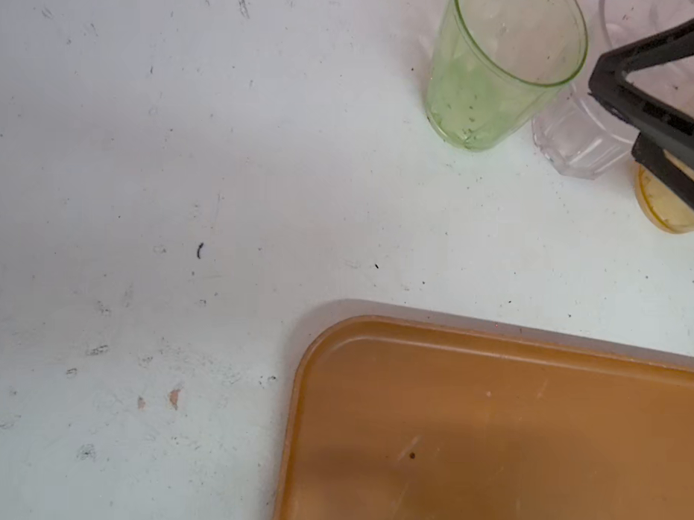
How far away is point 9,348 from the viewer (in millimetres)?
239

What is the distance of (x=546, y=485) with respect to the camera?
0.245 meters

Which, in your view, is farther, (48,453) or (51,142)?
(51,142)

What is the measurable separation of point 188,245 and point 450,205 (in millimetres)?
136

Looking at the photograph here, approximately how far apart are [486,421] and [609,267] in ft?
0.429

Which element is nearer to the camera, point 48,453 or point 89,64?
point 48,453

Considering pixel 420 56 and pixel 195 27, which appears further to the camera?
pixel 420 56

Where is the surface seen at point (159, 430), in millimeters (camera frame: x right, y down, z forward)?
(-76, 69, 236)

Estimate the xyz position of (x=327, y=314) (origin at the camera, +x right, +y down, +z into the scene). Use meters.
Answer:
(-0.007, 0.026, 0.261)

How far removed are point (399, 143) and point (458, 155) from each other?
0.036 metres

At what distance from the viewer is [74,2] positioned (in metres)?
0.290

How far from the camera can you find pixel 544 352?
265mm

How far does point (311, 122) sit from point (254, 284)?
9.0 centimetres

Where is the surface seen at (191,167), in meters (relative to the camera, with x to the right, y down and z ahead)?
(-0.070, -0.040, 0.274)

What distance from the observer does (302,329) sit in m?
0.257

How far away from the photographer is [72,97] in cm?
27.5

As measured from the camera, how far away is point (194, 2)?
30.1cm

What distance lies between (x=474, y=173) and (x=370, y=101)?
0.232ft

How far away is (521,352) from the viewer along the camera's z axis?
0.868 ft

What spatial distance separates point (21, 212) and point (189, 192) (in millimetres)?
63

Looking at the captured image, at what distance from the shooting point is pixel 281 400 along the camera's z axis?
245 millimetres
